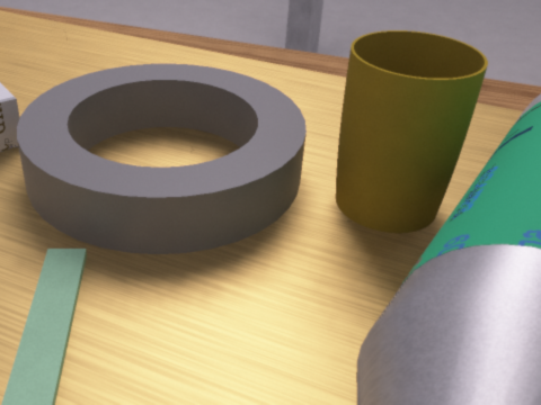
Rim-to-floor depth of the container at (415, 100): 6.0 centimetres
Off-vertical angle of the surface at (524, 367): 65°
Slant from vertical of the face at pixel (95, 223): 0°
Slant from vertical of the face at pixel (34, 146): 90°
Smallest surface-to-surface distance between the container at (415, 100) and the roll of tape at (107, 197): 1.3 centimetres
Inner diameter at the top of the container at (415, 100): 4.3 centimetres
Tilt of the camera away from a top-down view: 56°
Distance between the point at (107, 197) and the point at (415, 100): 10.4 centimetres
